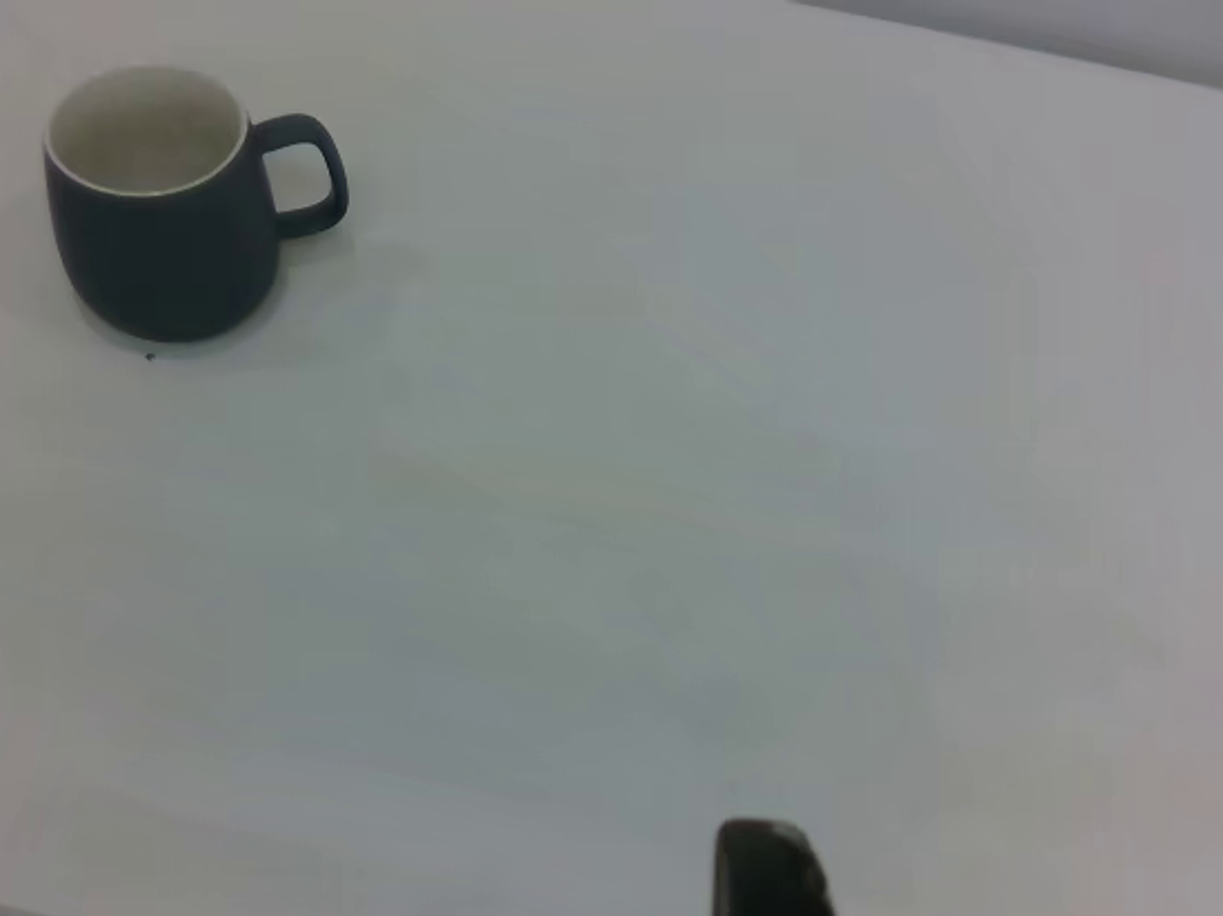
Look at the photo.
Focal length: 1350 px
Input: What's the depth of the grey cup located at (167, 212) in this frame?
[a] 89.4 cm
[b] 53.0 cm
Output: b
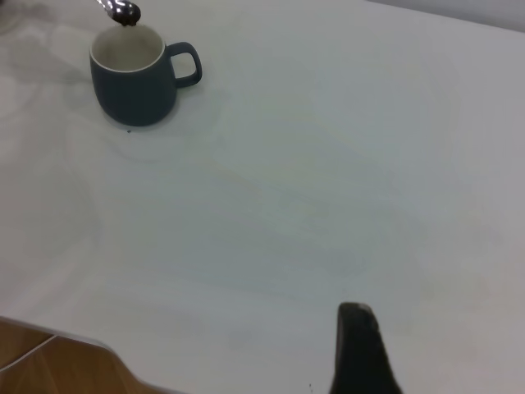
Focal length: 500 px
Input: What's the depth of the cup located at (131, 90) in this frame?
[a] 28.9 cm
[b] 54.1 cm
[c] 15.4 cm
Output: b
